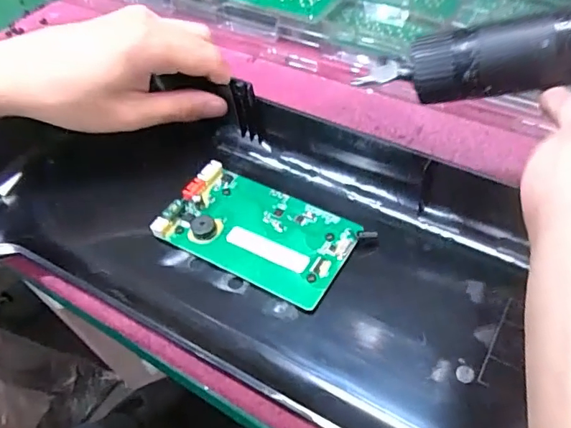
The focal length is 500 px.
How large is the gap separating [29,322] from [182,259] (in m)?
0.975

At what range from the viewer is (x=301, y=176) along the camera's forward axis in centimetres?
31.4

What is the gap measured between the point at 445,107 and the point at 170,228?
0.200m

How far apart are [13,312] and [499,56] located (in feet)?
3.693

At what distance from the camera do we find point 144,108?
30.6 cm

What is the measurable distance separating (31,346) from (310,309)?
0.931 metres

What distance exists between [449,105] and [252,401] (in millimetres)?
230

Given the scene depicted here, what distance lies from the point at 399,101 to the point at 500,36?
0.428ft

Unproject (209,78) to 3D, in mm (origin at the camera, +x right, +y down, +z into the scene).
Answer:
(-46, -82, 312)

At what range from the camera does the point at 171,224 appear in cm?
29.4

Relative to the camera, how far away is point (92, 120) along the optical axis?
30.2cm

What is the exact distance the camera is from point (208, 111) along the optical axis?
32.4 cm

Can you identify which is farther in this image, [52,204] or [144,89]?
[52,204]

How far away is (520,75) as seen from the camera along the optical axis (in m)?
0.232

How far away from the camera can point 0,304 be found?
1081 millimetres

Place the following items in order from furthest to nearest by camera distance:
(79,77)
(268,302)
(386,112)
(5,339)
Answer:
(5,339) > (386,112) > (79,77) > (268,302)

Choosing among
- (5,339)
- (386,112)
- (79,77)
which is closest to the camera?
(79,77)

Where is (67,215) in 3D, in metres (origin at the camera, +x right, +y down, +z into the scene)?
(-0.154, 0.002, 0.370)

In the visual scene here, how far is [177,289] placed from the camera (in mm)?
276

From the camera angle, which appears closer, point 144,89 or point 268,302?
point 268,302

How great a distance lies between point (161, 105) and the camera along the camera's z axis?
0.309 metres

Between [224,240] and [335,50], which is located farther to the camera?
[335,50]

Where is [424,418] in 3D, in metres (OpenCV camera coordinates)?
(0.062, 0.091, 0.214)
